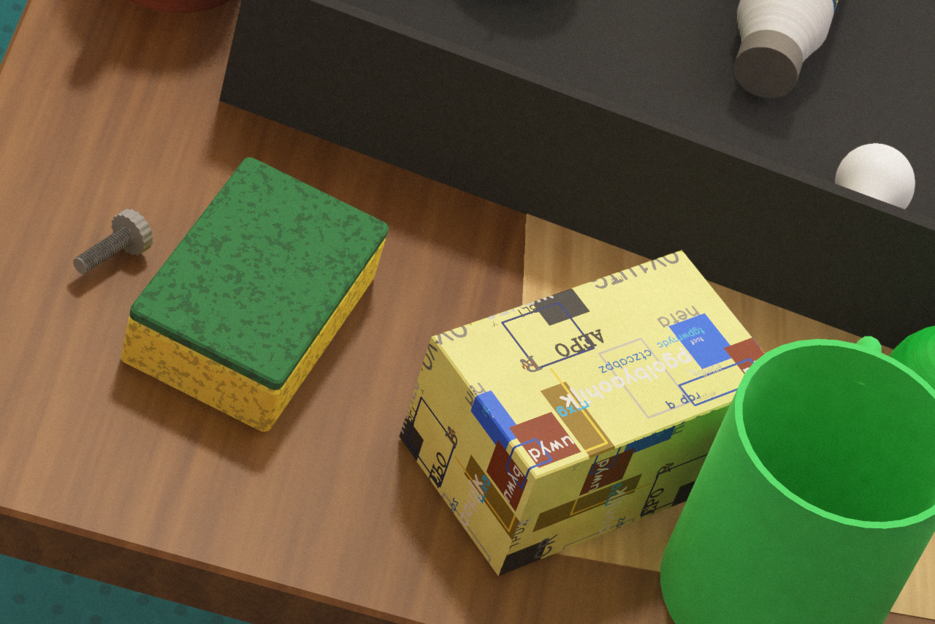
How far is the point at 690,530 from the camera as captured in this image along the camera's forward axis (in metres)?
1.140

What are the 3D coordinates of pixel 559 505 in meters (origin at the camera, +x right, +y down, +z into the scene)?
(0.036, 0.075, 1.140)

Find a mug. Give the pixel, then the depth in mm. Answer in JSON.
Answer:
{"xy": [830, 457], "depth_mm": 1179}

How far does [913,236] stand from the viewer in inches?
48.81

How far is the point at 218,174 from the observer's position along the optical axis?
1269mm

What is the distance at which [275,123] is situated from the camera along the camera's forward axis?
1297 millimetres

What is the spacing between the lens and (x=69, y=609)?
6.486 feet

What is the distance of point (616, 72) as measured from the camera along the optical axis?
4.475 ft

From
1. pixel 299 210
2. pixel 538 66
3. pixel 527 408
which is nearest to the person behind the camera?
pixel 527 408

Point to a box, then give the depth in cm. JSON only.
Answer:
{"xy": [577, 408], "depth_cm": 113.8}

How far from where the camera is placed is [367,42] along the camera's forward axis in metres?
1.251

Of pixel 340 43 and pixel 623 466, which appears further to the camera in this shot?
pixel 340 43

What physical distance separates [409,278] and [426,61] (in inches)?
3.66

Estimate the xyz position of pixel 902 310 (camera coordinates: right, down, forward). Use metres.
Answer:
(0.189, -0.001, 1.271)

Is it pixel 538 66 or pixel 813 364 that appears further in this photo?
pixel 538 66

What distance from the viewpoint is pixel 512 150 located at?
1.270 meters

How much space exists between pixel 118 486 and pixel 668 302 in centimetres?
23.3

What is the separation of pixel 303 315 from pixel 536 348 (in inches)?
3.87

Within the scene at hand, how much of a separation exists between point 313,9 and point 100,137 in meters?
0.110
